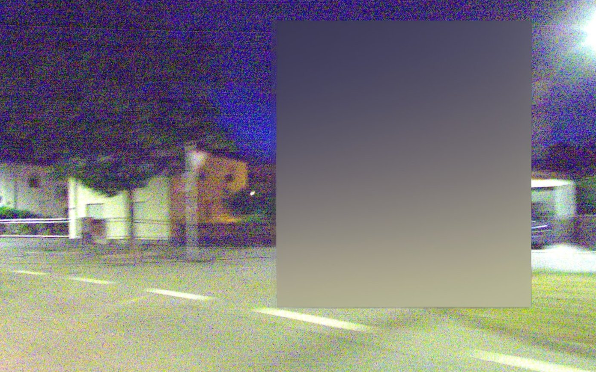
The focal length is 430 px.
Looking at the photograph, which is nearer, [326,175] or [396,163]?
[396,163]

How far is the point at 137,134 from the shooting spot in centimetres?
1264

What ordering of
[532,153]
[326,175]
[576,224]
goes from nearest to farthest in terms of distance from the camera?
[532,153] < [576,224] < [326,175]

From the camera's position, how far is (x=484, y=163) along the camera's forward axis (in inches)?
682

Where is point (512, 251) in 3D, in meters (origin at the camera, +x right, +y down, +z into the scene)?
(6.21, 1.85, 12.54)

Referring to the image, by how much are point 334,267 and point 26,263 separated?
10.4 m

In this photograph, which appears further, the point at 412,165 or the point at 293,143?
the point at 293,143

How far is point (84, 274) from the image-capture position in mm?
10175

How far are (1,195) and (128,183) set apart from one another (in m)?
25.6

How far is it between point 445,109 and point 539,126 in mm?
10834

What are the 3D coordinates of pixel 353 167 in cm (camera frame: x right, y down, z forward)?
(254, -80, 1966)

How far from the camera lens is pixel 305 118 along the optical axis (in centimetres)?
2078

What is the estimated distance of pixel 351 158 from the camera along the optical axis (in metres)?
19.7

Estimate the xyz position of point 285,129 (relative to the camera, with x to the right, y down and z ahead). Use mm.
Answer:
(-607, -2716, 21127)

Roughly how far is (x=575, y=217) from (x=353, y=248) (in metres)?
7.90

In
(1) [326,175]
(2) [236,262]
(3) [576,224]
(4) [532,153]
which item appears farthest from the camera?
(1) [326,175]

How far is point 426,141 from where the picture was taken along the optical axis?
60.7 feet

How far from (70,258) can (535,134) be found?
46.7 feet

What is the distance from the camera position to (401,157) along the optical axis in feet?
61.4

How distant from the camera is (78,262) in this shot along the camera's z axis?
13176 millimetres

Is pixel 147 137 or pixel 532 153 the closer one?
pixel 532 153

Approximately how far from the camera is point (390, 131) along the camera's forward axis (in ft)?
62.3

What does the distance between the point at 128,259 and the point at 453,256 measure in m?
9.97
